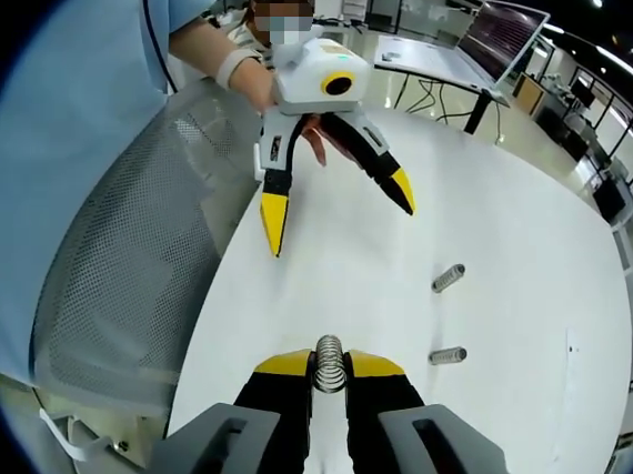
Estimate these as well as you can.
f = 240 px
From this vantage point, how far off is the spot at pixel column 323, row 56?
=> roughly 14 cm
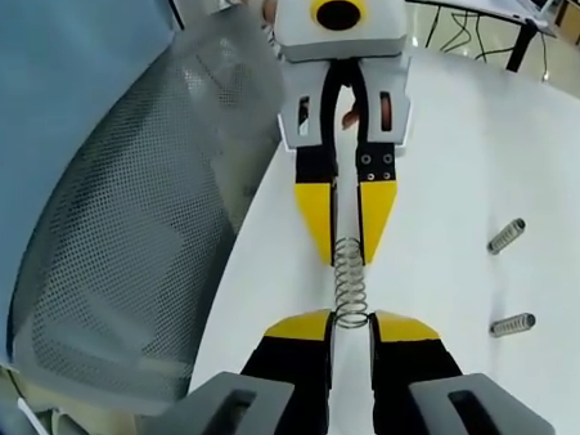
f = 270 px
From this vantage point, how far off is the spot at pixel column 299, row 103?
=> roughly 15 cm
